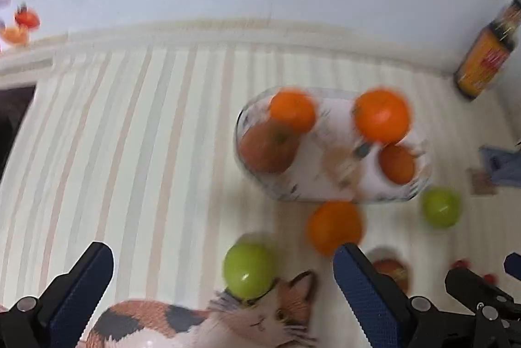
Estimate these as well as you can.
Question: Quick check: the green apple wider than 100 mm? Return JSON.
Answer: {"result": false}

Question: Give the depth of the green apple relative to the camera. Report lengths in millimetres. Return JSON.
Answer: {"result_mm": 264}

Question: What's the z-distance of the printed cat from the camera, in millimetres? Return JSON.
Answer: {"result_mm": 282}

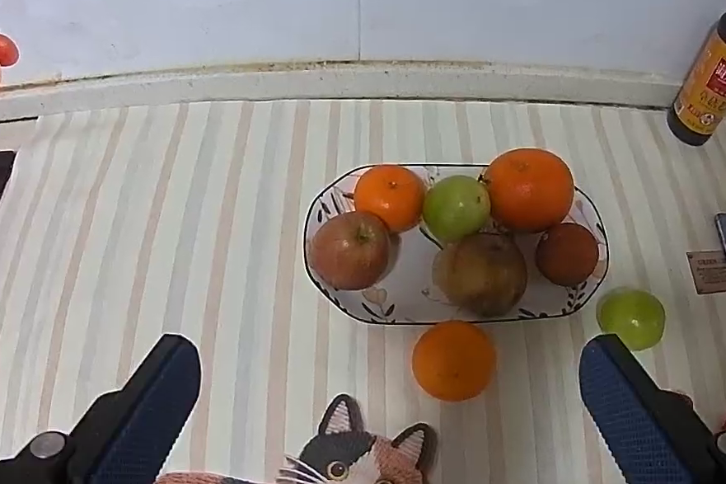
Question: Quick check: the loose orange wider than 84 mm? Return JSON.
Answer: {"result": false}

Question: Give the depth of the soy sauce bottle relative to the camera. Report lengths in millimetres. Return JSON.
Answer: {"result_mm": 452}

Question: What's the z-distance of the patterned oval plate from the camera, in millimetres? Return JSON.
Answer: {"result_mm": 410}

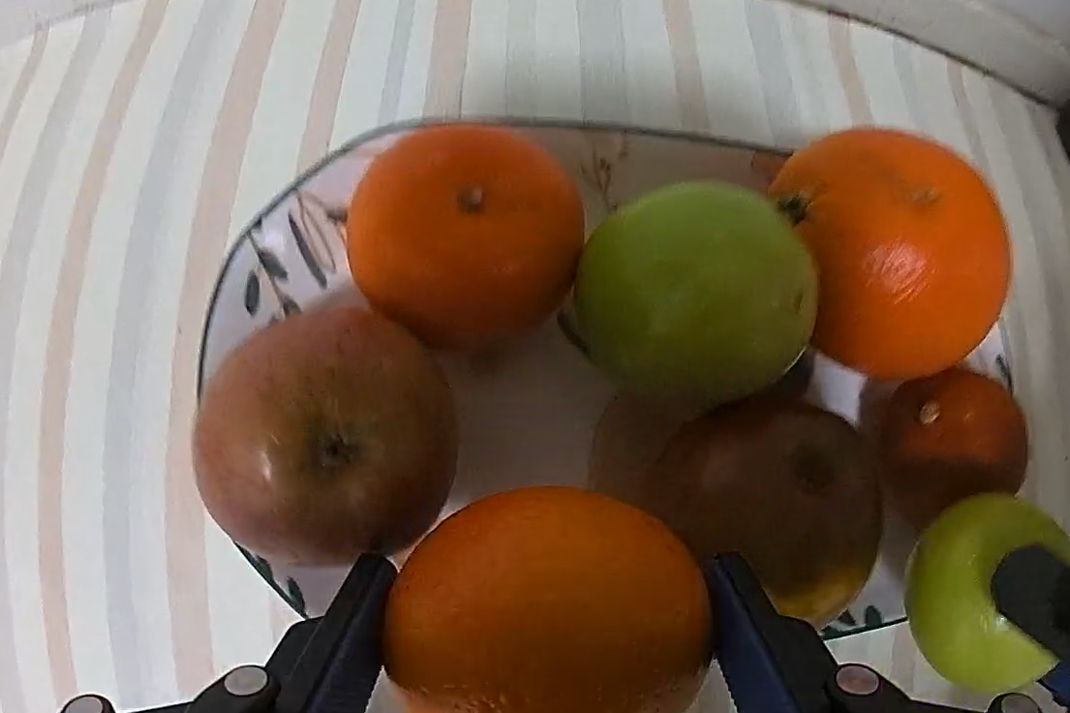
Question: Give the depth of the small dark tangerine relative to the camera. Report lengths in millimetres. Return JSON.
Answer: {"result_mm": 143}

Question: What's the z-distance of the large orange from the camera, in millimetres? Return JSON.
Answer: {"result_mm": 79}

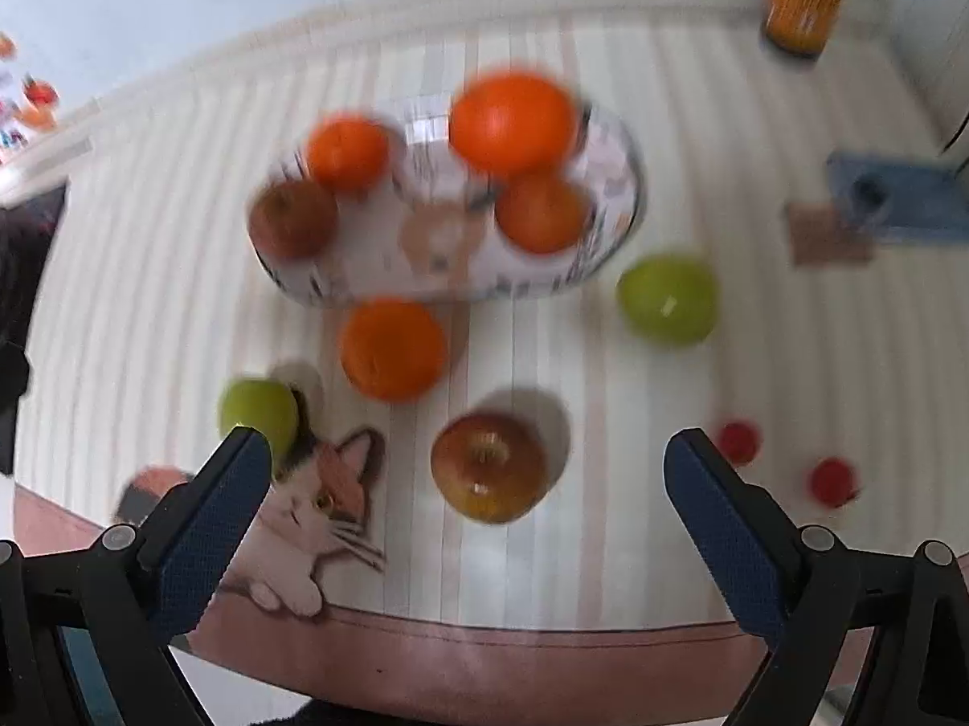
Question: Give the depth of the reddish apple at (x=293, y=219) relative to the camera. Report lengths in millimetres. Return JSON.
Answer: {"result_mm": 307}

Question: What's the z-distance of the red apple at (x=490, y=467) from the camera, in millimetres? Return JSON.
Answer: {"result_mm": 240}

